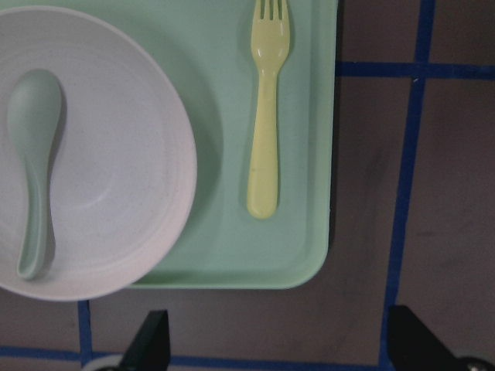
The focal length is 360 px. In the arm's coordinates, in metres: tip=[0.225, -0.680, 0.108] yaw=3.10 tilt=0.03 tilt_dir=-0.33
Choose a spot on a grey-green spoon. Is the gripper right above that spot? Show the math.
Grey-green spoon: pixel (35, 103)
Spot straight below the gripper: (270, 249)
Offset right in the image ≈ -0.161 m
Offset up in the image ≈ 0.109 m
Image right, in the arm's axes = (cos(yaw), sin(yaw)) = (cos(3.10), sin(3.10)) = (-0.999, 0.042)
Image up, in the arm's axes = (-sin(yaw), cos(yaw)) = (-0.042, -0.999)
Move = offset right × image right + offset up × image up = -0.161 × (-0.999, 0.042) + 0.109 × (-0.042, -0.999) = (0.156, -0.116) m
Target = tip + move = (0.225, -0.680) + (0.156, -0.116) = (0.381, -0.796) m
Distance to move = √(0.156² + (-0.116)²) = 0.194 m
Lined up (within 0.02 m)? 0.194 ≥ 0.02, so no
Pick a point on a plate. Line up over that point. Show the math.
Plate: pixel (122, 183)
Spot straight below the gripper: (270, 249)
Offset right in the image ≈ -0.108 m
Offset up in the image ≈ 0.053 m
Image right, in the arm's axes = (cos(yaw), sin(yaw)) = (cos(3.10), sin(3.10)) = (-0.999, 0.042)
Image up, in the arm's axes = (-sin(yaw), cos(yaw)) = (-0.042, -0.999)
Move = offset right × image right + offset up × image up = -0.108 × (-0.999, 0.042) + 0.053 × (-0.042, -0.999) = (0.106, -0.057) m
Target = tip + move = (0.225, -0.680) + (0.106, -0.057) = (0.331, -0.737) m
Distance to move = √(0.106² + (-0.057)²) = 0.120 m
Lined up to begin with (within 0.02 m)? 0.120 ≥ 0.02, so no
